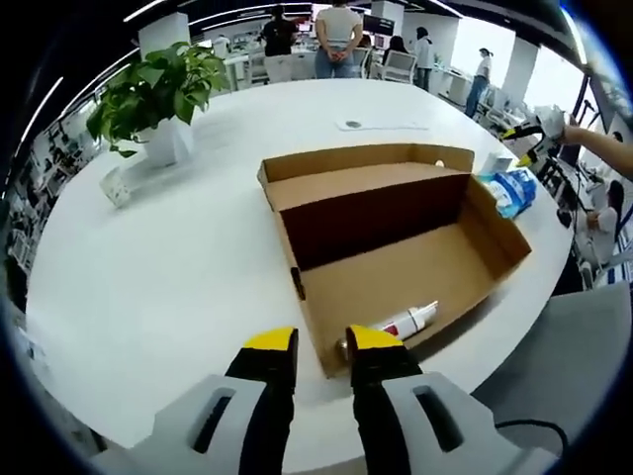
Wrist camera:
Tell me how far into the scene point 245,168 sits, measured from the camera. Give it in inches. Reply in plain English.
Measured from the camera, point 245,168 is 15in away.
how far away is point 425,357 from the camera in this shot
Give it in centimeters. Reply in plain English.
The camera is separated from point 425,357 by 19cm.
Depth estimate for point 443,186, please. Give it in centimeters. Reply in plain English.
In camera coordinates, point 443,186 has a depth of 25cm.
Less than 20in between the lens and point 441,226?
yes
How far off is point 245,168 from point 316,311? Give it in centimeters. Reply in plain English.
A string stretched from point 316,311 to point 245,168 would measure 30cm.
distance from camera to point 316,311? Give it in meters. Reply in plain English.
From the viewpoint of this photo, point 316,311 is 0.23m away.
